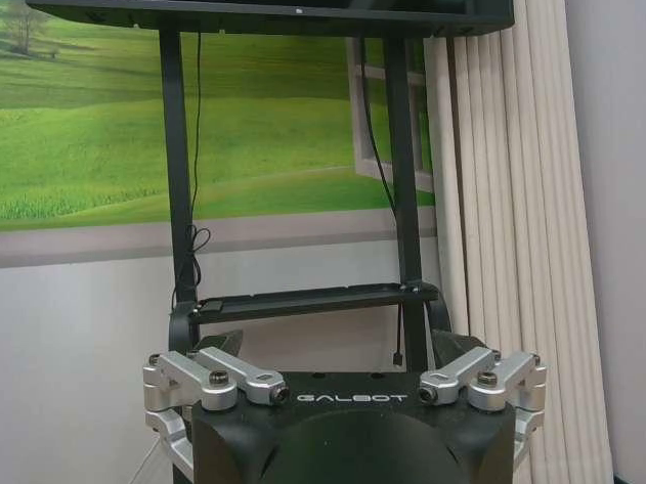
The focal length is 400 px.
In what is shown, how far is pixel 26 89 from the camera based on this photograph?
92.4 cm

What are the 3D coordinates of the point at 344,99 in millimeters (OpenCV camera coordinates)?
(56, -369, 1042)

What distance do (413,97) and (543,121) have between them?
323 millimetres

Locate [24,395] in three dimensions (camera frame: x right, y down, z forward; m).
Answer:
(-0.698, 0.359, 0.920)

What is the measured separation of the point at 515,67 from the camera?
3.195 feet

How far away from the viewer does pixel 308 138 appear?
1026mm

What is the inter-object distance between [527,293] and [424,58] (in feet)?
2.154

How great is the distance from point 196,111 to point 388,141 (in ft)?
1.614

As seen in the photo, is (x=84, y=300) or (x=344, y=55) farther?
(x=344, y=55)

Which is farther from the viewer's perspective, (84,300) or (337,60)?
(337,60)

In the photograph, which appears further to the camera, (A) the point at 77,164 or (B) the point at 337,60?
(B) the point at 337,60

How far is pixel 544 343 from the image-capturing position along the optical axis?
974mm

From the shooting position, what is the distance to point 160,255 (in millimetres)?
967

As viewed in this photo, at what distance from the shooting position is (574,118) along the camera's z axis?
996mm

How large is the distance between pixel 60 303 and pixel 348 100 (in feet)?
2.827

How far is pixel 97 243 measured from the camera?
0.944 meters

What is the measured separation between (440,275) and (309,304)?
1.533 ft

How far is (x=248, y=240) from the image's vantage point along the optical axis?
1.001 m

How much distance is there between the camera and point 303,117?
1025 millimetres

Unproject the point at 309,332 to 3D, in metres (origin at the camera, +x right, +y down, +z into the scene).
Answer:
(-0.034, 0.230, 1.020)

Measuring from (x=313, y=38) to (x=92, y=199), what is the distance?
26.64 inches
